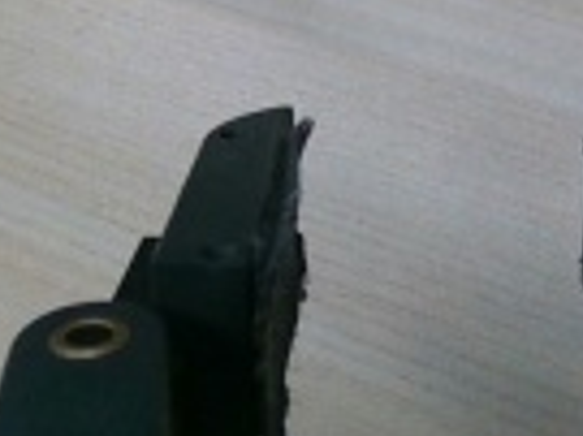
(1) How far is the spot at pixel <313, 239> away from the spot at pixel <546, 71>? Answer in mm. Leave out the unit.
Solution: 49
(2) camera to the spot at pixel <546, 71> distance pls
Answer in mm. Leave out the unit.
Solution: 155
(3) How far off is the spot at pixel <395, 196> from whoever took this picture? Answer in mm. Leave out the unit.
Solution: 152
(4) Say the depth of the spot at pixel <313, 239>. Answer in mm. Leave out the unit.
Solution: 152
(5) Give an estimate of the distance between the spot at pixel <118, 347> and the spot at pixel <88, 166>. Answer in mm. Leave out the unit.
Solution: 101
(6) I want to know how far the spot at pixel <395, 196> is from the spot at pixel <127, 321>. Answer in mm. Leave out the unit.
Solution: 85
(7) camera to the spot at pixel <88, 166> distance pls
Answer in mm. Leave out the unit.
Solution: 167
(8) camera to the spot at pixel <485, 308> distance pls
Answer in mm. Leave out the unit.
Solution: 142
